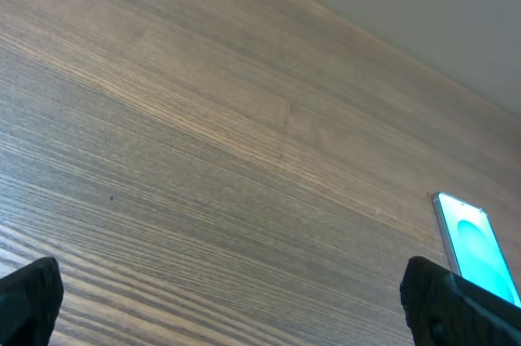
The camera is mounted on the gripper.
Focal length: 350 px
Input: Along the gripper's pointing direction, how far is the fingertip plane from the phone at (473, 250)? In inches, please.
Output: 7.6 inches
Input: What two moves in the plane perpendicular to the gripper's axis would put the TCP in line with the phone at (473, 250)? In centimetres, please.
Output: 23.3 centimetres right and 16.3 centimetres down
